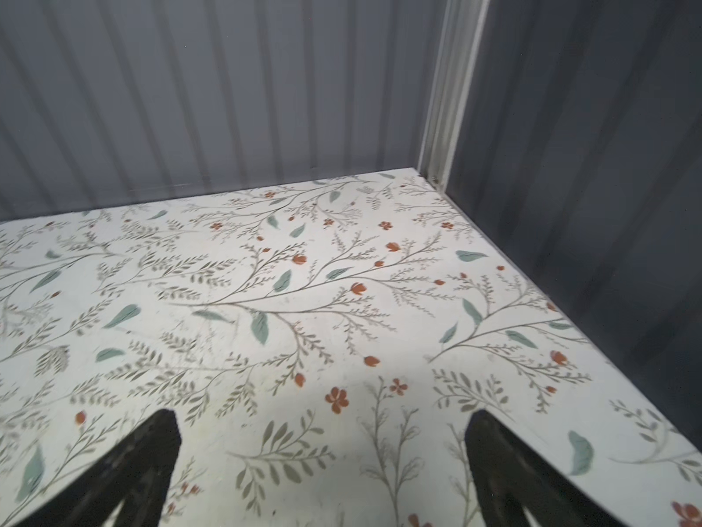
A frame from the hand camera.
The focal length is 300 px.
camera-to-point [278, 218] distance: 37.6 centimeters.
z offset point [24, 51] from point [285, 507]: 12.6 centimeters.
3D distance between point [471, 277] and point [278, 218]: 23.5 centimeters.
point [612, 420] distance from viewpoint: 21.4 centimeters.
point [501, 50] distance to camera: 35.5 centimeters.
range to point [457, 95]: 43.0 centimeters.
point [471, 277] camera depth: 30.7 centimeters.
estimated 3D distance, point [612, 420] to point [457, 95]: 38.6 centimeters.
